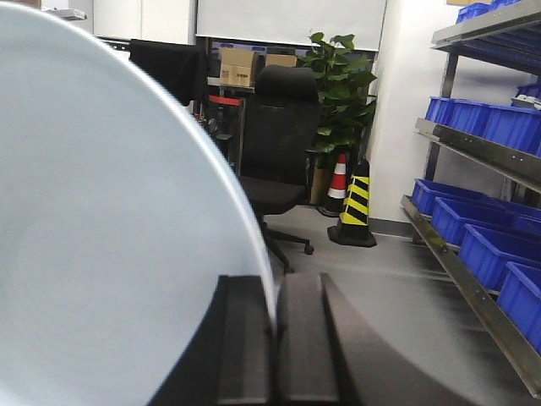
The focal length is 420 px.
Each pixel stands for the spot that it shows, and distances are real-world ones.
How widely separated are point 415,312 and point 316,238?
3.190 ft

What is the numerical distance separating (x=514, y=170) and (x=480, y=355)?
0.89m

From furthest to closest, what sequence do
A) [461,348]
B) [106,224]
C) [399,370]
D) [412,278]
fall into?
[412,278] > [461,348] > [106,224] > [399,370]

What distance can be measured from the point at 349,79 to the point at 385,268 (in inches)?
57.81

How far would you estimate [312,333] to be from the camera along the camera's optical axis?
8.8cm

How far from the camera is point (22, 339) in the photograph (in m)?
0.16

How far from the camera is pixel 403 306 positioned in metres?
2.18

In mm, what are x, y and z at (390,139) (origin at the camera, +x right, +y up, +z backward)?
(838, 330, -3018)

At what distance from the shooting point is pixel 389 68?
2.98 meters

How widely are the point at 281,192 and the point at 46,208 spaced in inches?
88.37

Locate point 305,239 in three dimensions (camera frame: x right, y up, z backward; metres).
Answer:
(0.222, -0.337, -2.725)

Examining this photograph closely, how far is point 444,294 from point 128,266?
2458 millimetres

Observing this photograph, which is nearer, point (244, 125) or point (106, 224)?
point (106, 224)

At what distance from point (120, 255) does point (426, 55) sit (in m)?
3.02

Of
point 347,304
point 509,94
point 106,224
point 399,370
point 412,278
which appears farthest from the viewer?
point 509,94

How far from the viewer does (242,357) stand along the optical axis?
0.08 m

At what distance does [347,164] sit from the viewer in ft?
11.59

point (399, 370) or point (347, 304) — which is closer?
point (399, 370)

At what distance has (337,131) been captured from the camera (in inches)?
132.67

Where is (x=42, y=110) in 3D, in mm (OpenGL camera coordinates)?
(-75, 25, -142)

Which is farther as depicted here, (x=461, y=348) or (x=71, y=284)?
(x=461, y=348)

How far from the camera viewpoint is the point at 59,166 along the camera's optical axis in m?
0.15

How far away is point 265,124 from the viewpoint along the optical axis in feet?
8.61
